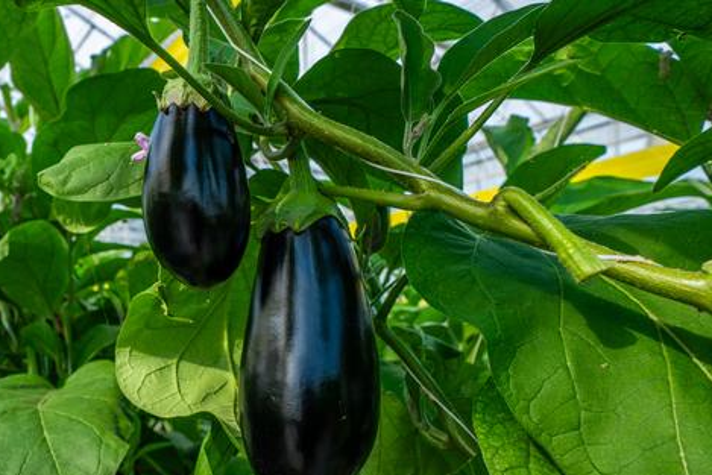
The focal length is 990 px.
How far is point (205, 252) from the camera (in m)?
0.598
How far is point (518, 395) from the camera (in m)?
0.569
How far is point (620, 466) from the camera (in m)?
0.549
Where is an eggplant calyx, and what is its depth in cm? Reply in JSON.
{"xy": [298, 211], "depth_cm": 60.0}
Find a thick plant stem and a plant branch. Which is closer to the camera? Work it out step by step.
Thick plant stem: at (554, 234), depth ≈ 50.6 cm
Plant branch: at (210, 93), depth ≈ 61.2 cm
Comparison: 50.6 < 61.2
Closer: thick plant stem
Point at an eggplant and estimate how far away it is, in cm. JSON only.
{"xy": [308, 366], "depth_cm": 54.4}
